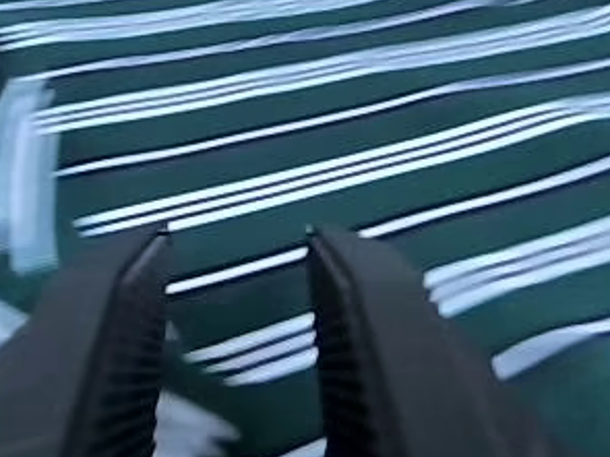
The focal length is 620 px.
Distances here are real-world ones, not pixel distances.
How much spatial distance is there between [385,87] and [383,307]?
11.3cm

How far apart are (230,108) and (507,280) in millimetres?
75

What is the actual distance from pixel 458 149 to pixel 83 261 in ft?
0.366

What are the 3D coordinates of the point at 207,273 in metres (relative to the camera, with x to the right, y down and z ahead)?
(-0.020, 0.009, 0.125)

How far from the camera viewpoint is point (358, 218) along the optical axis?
0.144 meters

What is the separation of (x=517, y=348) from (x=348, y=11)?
0.393 feet

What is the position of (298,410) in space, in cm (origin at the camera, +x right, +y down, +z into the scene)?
(-0.1, 3.2, 11.3)

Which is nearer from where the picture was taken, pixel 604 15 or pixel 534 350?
pixel 534 350

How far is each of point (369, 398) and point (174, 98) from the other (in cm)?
11.1

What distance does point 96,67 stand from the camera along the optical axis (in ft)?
0.508

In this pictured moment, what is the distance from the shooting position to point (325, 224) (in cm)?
14.1

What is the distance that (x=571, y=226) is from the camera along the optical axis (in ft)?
0.516

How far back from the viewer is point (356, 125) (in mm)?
163

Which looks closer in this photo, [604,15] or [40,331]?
[40,331]

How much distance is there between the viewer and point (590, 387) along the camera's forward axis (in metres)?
0.118

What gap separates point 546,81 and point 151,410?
0.517 ft

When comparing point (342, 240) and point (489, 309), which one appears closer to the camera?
point (342, 240)

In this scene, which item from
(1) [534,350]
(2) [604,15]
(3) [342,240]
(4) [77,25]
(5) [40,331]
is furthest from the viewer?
(2) [604,15]

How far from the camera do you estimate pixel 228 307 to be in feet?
0.401

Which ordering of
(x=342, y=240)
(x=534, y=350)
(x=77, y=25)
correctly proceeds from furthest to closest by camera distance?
(x=77, y=25) > (x=534, y=350) > (x=342, y=240)

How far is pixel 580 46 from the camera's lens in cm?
21.0

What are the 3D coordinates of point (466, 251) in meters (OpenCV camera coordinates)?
(0.034, 0.005, 0.141)

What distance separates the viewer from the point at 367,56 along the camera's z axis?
0.183 metres
